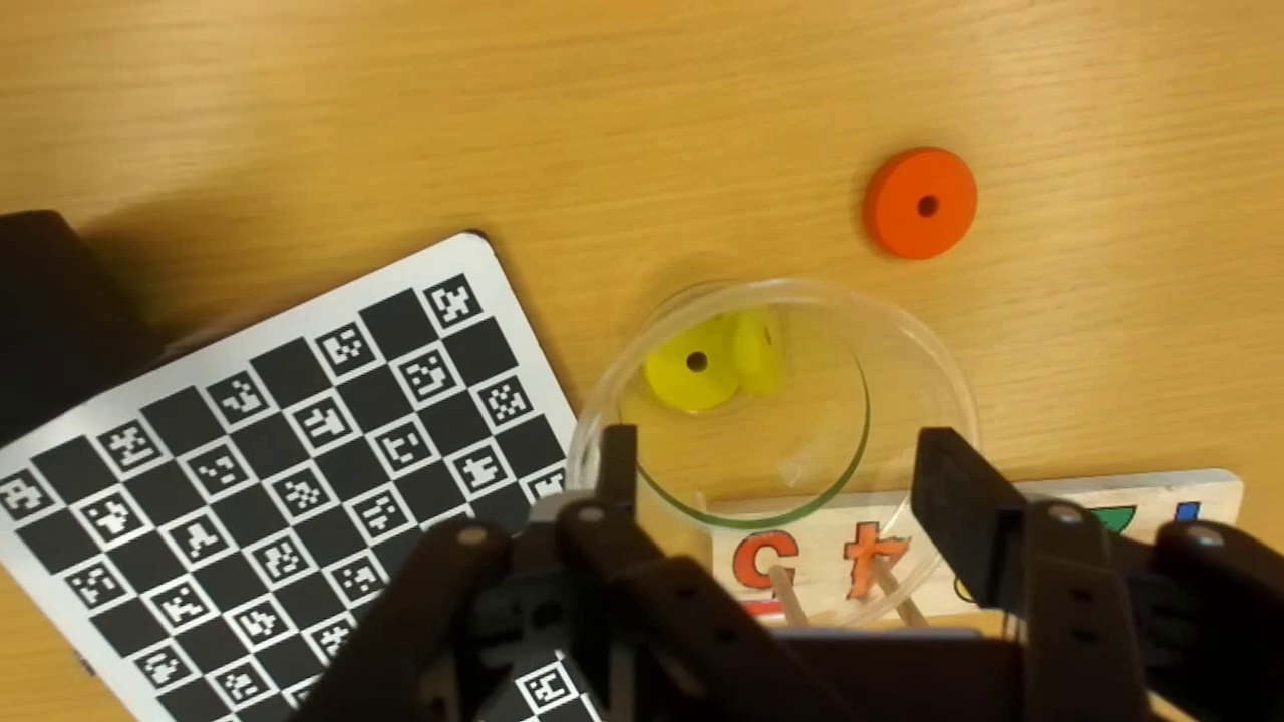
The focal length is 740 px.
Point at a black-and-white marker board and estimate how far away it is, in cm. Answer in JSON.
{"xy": [225, 497], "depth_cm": 26.0}
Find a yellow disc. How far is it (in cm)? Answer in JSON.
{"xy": [688, 369], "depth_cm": 25.9}
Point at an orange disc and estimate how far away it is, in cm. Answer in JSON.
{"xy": [920, 194], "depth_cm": 24.9}
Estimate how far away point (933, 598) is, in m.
0.30
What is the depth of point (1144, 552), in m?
0.12
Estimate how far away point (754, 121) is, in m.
0.25
